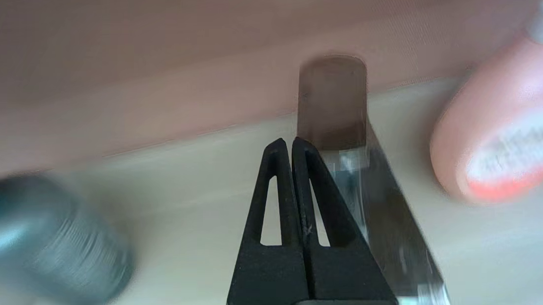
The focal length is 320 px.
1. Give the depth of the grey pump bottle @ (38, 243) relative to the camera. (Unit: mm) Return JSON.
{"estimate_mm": 194}
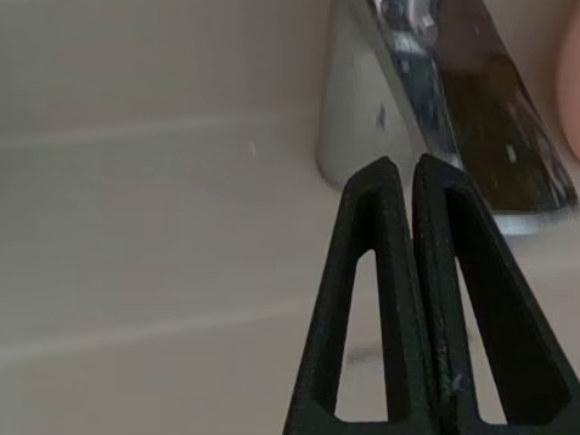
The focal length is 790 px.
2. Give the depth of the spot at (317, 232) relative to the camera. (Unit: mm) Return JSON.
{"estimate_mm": 343}
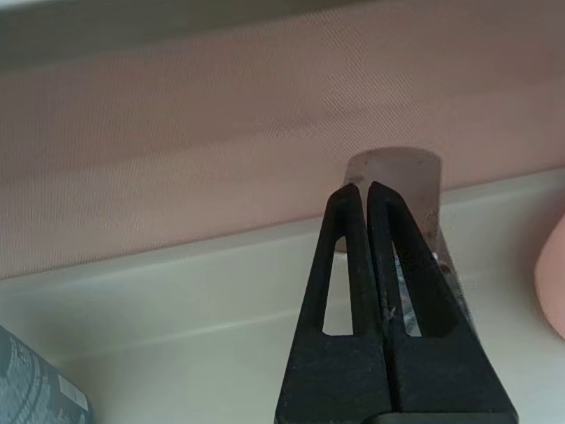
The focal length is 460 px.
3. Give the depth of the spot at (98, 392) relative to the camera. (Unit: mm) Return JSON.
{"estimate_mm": 314}
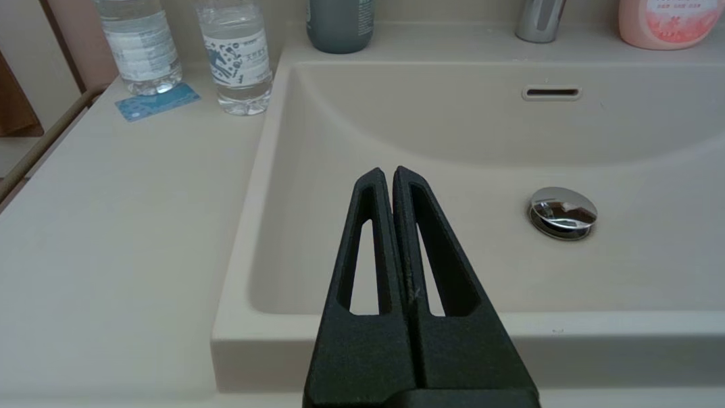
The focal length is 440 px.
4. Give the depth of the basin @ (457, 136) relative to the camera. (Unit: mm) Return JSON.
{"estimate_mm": 500}
